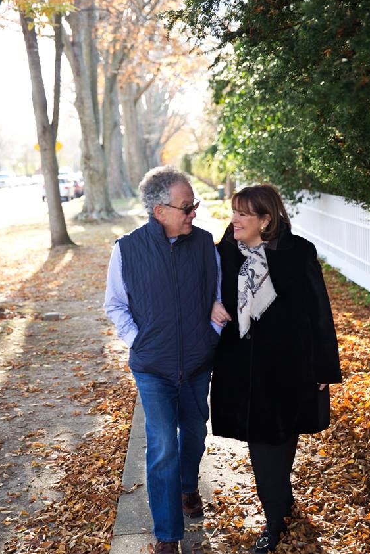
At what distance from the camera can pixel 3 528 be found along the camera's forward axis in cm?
429

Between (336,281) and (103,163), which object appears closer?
(336,281)

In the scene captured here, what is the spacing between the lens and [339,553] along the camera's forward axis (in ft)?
12.1

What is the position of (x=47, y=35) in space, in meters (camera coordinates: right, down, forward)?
(-4.06, -7.15, 20.25)

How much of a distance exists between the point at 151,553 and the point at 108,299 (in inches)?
56.2

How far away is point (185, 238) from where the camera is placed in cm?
370

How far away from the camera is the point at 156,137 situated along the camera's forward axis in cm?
5841

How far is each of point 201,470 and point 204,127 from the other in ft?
198

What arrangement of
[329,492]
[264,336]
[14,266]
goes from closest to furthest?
1. [264,336]
2. [329,492]
3. [14,266]

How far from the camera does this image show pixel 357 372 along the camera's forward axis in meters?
6.73

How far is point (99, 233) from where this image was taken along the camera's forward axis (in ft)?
74.8

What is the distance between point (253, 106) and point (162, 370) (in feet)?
32.5

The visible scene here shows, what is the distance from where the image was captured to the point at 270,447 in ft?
12.1

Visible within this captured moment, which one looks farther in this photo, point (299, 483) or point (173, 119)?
point (173, 119)

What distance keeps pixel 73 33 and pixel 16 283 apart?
440 inches

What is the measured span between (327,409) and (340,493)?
855mm

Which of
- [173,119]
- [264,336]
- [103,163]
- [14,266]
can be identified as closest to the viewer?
[264,336]

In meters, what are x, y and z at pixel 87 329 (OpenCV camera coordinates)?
(-1.41, 0.76, 9.95)

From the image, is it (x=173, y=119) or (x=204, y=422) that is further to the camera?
(x=173, y=119)

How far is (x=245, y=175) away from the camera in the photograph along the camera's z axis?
17.1 metres

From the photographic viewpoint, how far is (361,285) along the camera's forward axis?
10988mm

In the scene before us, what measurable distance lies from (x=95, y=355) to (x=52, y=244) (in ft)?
37.7

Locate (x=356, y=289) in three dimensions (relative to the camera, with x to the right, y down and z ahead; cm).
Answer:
(275, 20, 1100)
